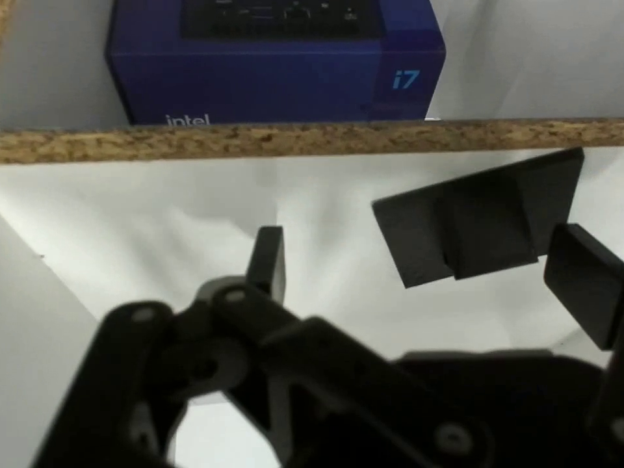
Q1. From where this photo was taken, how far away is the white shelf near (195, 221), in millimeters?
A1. 165

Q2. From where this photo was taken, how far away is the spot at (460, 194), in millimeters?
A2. 158

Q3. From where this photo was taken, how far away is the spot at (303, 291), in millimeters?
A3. 211

